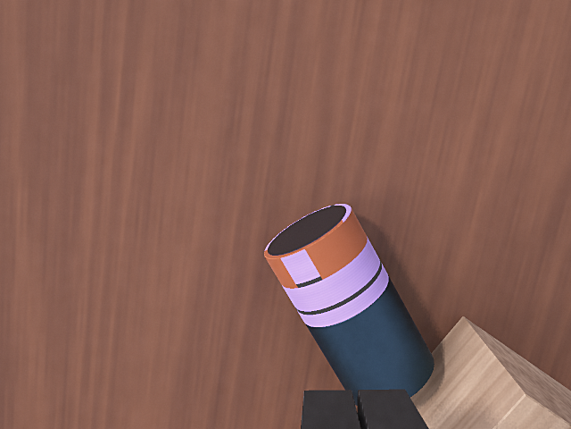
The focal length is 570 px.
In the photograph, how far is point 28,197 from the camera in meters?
0.16

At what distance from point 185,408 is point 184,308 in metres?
0.03

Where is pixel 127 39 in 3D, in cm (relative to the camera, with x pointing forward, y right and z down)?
(14.9, -4.1, -4.6)

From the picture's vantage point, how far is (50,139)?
0.508 ft

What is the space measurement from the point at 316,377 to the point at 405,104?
0.09 metres

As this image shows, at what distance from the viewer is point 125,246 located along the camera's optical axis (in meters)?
0.16

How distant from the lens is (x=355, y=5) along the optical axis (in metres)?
0.15

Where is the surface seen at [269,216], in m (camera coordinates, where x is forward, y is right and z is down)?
(0.163, -0.004, 0.001)

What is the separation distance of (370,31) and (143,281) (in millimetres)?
94

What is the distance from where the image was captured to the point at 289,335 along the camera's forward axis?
0.17 m

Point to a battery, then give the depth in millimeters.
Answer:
(350, 302), 143 millimeters

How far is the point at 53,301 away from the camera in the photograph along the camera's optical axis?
16.7cm

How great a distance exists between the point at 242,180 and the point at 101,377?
2.94 inches

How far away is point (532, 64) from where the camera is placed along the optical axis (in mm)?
156

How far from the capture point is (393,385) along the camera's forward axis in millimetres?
149
